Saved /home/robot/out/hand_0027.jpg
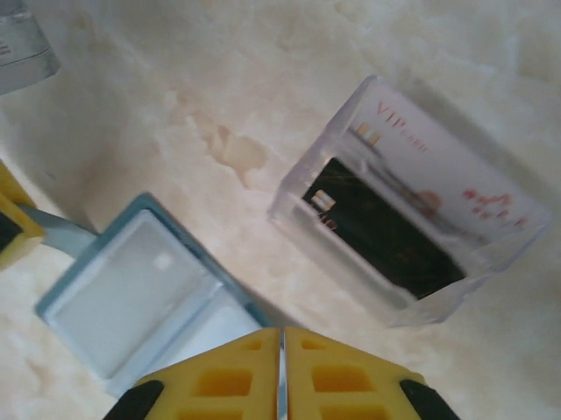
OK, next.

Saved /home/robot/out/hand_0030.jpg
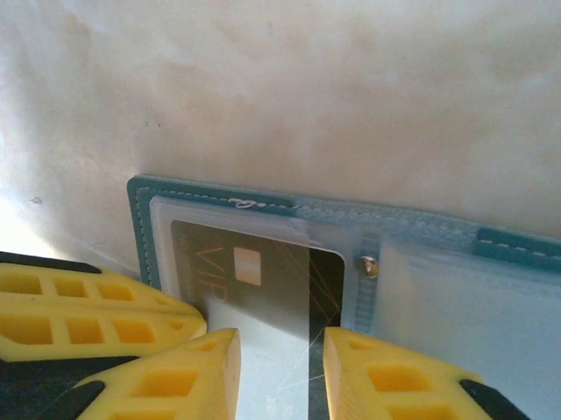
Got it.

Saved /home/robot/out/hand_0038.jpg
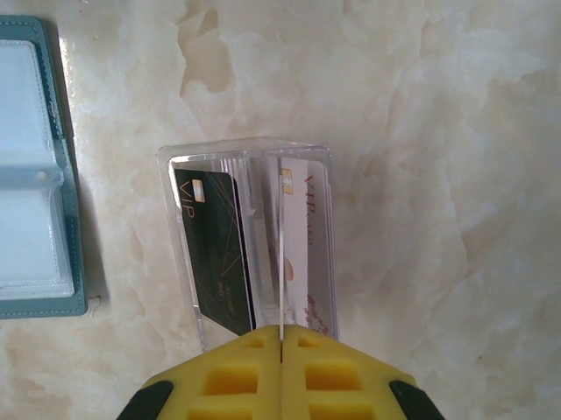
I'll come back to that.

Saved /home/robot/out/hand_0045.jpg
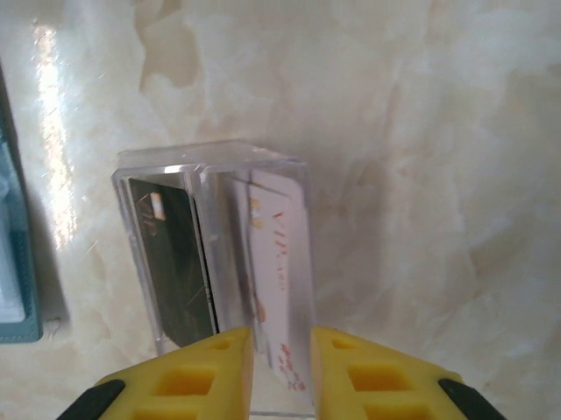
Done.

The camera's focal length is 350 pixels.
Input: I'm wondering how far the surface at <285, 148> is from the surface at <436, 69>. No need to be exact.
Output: 0.08m.
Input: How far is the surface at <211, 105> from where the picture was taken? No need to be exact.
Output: 0.16m.
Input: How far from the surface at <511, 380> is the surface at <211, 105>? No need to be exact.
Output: 0.24m.
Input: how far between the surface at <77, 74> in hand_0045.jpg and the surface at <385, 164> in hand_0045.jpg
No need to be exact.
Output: 0.15m.
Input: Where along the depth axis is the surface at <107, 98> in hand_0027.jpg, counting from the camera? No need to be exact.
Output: 0.23m.
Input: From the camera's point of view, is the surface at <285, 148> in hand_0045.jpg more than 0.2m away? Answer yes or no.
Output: No.
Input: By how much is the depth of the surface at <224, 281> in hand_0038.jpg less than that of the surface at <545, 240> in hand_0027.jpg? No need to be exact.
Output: 0.04m.
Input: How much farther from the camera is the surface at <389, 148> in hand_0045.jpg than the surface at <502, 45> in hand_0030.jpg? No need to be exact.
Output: 0.10m.
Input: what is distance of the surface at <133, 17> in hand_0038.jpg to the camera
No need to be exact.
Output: 0.17m.
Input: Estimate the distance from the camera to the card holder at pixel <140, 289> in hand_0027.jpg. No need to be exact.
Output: 0.21m.
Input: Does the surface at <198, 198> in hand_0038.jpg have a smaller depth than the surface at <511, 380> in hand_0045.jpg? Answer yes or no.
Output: Yes.
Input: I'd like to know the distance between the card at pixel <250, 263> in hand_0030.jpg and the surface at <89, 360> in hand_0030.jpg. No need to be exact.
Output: 0.05m.
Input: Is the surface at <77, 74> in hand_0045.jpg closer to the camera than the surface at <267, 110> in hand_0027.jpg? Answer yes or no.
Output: Yes.
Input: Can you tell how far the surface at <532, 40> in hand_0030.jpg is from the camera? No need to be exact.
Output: 0.06m.
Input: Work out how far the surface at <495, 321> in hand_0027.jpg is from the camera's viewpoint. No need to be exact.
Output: 0.20m.
